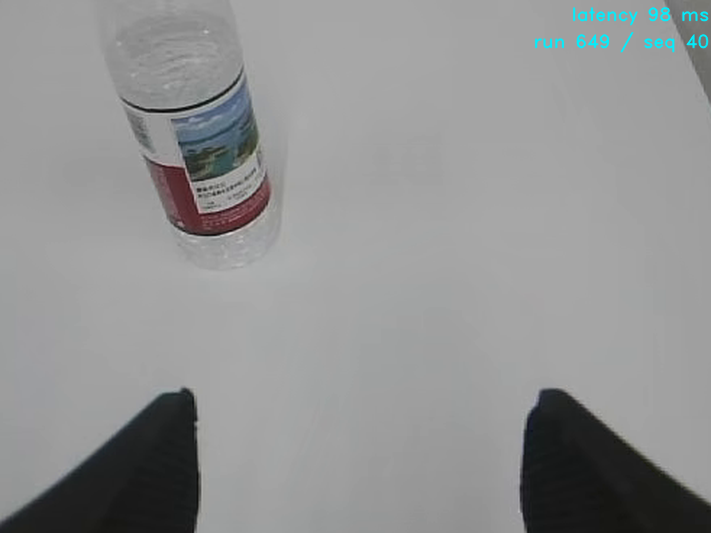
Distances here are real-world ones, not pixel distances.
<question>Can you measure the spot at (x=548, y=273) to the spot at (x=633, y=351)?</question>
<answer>I'd say 6.5 cm.</answer>
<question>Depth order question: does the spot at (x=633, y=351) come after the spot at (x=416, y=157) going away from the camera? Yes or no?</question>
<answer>no</answer>
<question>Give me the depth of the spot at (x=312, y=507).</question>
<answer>It's 33.8 cm away.</answer>
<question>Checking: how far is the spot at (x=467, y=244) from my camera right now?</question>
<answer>Estimated at 43.1 cm.</answer>
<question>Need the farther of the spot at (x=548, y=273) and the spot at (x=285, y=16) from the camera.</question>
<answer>I think the spot at (x=285, y=16).</answer>
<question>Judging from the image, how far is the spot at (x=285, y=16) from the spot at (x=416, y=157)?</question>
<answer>About 19.3 cm.</answer>
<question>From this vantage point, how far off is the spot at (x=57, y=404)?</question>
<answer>Approximately 37.6 cm.</answer>
